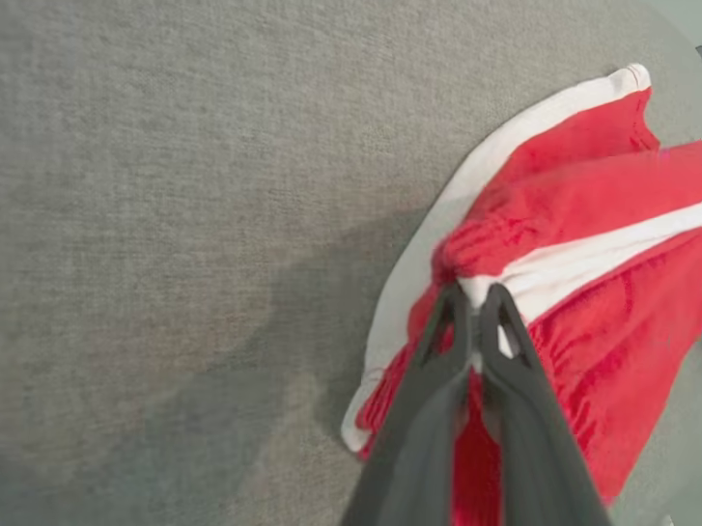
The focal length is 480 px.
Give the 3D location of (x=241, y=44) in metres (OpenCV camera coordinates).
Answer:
(-0.029, -0.060, 0.138)

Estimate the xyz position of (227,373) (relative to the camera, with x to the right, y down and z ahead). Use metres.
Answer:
(-0.031, 0.029, 0.131)

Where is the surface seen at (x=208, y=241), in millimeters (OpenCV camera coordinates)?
(-36, -5, 130)

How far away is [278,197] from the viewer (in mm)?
141

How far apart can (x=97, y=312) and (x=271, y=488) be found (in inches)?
2.57

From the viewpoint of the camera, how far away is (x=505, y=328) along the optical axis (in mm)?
87

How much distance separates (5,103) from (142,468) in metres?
0.084

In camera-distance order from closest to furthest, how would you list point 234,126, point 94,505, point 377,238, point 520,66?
1. point 94,505
2. point 234,126
3. point 377,238
4. point 520,66

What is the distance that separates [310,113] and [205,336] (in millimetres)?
72

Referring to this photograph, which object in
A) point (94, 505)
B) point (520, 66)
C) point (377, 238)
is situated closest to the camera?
point (94, 505)

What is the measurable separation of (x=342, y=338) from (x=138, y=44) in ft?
0.306

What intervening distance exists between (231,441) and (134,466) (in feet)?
0.073

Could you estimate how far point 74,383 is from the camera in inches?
4.46

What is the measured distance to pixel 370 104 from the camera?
162 millimetres

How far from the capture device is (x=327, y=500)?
5.73 inches

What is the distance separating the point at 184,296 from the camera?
12.6 cm

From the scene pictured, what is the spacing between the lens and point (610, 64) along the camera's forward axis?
11.13 inches

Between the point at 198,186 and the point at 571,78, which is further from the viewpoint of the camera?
the point at 571,78

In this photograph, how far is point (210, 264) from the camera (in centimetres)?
13.0

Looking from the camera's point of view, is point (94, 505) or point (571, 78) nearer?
point (94, 505)

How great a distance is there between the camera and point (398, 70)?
171 millimetres

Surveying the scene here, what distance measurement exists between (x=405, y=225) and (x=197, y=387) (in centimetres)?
8.3

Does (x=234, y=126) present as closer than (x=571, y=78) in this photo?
Yes
